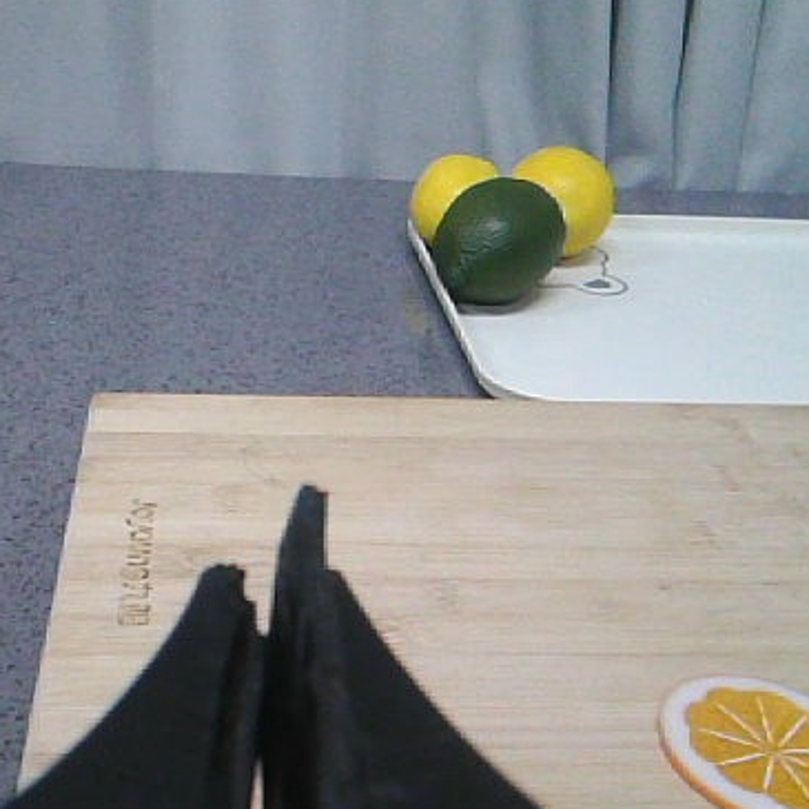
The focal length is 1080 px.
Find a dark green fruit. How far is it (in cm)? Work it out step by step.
Pixel: (499, 236)
Endpoints: (435, 241), (564, 241)
Apparent span = 564 − 435 = 129 px
Real span ≈ 7.0 cm
Distance = focal length × real span ÷ apparent span = 1080 × 7.0 ÷ 129 = 58.6 cm
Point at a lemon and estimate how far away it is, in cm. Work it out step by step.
Pixel: (570, 171)
Endpoints: (544, 148), (600, 233)
Apparent span = √((600 − 544)² + (233 − 148)²) = 102 px
Real span ≈ 6.4 cm
Distance = focal length × real span ÷ apparent span = 1080 × 6.4 ÷ 102 = 67.8 cm
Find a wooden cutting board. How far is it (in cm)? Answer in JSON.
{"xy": [559, 559], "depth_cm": 38.6}
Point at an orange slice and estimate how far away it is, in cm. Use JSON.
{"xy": [761, 748], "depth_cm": 30.8}
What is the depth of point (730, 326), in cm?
61.4
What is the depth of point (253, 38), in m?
0.78
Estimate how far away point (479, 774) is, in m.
0.08
